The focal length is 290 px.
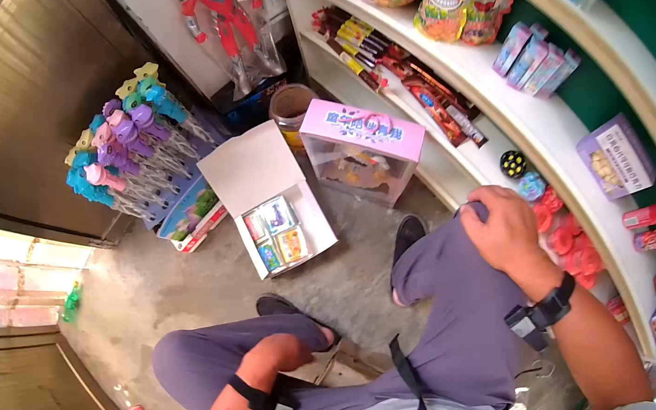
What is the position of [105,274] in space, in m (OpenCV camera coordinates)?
(-0.970, 0.293, 0.947)

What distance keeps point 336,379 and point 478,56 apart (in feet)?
2.175

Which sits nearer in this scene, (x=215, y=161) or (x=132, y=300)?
(x=215, y=161)

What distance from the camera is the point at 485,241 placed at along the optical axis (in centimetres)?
31.7

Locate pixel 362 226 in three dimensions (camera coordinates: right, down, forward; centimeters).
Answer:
(10.7, 6.5, 87.9)

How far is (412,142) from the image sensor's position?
1.832ft

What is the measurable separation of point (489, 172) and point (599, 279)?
37.7cm

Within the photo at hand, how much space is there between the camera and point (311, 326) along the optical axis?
717 millimetres

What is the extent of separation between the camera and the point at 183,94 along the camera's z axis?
0.763m

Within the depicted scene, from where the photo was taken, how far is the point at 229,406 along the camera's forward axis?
328 millimetres

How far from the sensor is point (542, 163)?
348 mm

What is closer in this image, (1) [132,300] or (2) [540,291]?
(2) [540,291]

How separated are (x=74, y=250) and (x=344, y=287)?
4.404ft

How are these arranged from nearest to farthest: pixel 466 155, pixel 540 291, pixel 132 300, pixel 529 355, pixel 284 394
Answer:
pixel 540 291, pixel 284 394, pixel 466 155, pixel 529 355, pixel 132 300

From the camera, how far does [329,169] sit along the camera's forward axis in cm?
84.5

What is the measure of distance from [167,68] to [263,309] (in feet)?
2.519

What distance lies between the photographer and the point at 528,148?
35.8cm

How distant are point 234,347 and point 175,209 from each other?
0.477 metres

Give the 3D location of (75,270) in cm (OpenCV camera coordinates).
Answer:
(-124.7, 30.6, 97.3)

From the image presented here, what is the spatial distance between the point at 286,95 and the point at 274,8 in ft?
0.912

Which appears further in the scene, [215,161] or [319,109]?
[215,161]

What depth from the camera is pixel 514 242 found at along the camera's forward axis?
293 millimetres

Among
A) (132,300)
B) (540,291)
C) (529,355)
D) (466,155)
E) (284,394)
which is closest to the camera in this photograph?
(540,291)
